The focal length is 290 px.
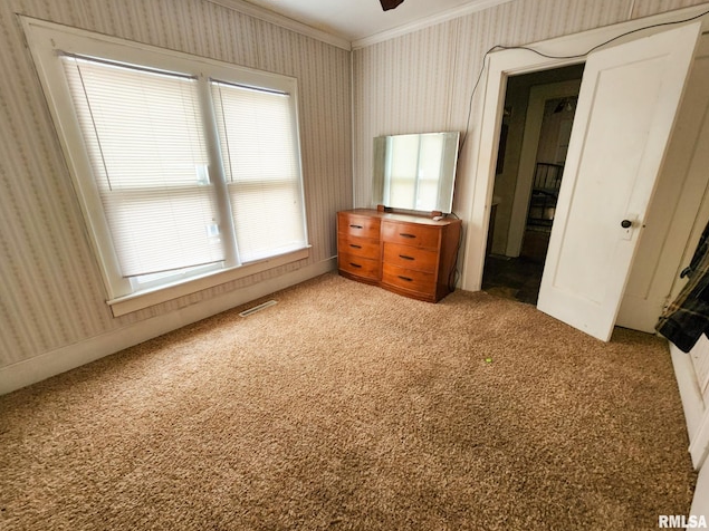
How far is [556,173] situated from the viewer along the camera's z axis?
15.6 feet

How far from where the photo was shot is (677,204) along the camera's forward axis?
2.00m

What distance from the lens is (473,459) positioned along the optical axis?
131 centimetres

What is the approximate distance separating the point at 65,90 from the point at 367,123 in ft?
8.37

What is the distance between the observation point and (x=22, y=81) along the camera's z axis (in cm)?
160

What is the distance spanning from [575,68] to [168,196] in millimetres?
4370

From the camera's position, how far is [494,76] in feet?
8.01

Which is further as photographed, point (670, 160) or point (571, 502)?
point (670, 160)

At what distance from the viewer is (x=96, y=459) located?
4.44ft

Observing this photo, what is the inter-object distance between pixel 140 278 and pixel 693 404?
11.5 ft

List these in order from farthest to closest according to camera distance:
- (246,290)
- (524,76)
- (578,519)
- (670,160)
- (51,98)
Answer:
(524,76) > (246,290) > (670,160) > (51,98) > (578,519)

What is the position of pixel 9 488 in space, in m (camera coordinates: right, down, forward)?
(-1.47, 0.95, 1.23)

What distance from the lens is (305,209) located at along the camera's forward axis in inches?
125

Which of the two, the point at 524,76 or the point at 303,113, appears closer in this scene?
the point at 303,113

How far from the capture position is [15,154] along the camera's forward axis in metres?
1.64

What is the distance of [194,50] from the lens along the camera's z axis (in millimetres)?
2173

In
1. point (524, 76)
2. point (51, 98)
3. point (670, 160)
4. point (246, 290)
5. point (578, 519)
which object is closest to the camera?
point (578, 519)

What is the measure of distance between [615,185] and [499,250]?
233cm

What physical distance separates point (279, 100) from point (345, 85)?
0.95 metres

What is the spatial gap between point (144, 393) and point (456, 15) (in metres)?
3.75

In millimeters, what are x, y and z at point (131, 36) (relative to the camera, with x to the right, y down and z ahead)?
(-1464, -1505, 1888)

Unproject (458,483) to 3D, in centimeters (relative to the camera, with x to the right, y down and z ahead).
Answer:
(44, 92, 121)

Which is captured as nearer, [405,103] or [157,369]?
[157,369]
